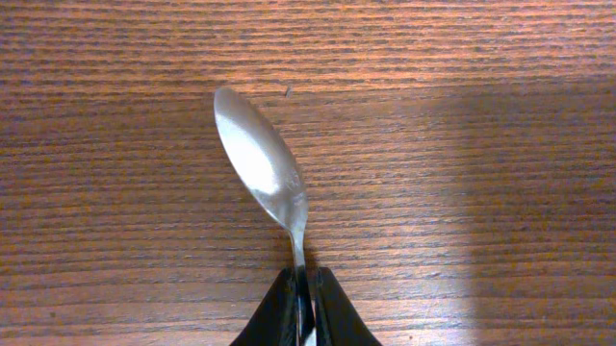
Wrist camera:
What's the camera depth reading for the spot at (37, 117)? (in inches) Round it. It's 4in away.
I want to know how far the spot at (37, 128) is from the spot at (542, 158). (in inches) Round it. The distance is about 6in.
How far is the spot at (37, 117) to the spot at (492, 74)? (in inches) Round it. My estimate is 6in.
Please estimate how far the spot at (310, 278) lies from the spot at (581, 308). (in inches) Round it. It's about 3in.
Along the viewing direction, how far away is the spot at (542, 158)? (in inches) Round it. Around 4in.
How far does the spot at (492, 74) lie from the point of view of this shot? (in inches) Round it. Maybe 4in.
the camera and the spot at (37, 128) less than 7in apart? yes
